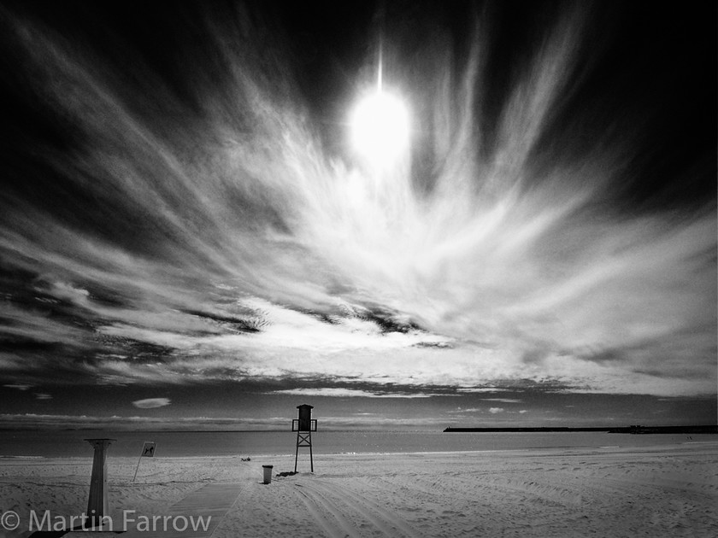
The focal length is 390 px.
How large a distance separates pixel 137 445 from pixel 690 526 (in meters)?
92.9

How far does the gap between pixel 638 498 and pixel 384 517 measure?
32.1 ft

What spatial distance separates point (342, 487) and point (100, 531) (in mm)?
10770

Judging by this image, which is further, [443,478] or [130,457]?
[130,457]

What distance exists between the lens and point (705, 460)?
79.8ft

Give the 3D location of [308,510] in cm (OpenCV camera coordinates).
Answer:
(-155, 738, 1193)

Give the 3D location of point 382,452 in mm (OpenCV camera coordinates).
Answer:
(3581, 27935, 59500)

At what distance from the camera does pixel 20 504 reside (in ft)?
30.5

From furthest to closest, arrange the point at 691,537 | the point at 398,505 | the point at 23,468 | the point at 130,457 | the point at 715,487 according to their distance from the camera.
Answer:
the point at 130,457 > the point at 23,468 > the point at 715,487 > the point at 398,505 > the point at 691,537

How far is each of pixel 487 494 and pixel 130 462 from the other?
123ft

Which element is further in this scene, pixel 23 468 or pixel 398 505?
pixel 23 468

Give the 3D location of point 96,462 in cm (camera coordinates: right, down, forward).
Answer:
(-592, 436, 880)

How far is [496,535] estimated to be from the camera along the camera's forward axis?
9.56 m

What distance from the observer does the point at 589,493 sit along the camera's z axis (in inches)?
588

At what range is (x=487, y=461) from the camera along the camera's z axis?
33719 mm

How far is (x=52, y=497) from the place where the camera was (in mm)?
10414

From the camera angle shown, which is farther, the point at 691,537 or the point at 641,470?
the point at 641,470

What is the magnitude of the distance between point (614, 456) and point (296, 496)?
37010 mm

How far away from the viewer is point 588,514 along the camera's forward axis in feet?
38.6

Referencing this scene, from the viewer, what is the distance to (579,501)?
1351 cm

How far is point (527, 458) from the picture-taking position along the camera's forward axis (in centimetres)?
3738

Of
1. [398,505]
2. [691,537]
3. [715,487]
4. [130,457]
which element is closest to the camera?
[691,537]

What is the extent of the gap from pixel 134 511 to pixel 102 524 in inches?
70.2
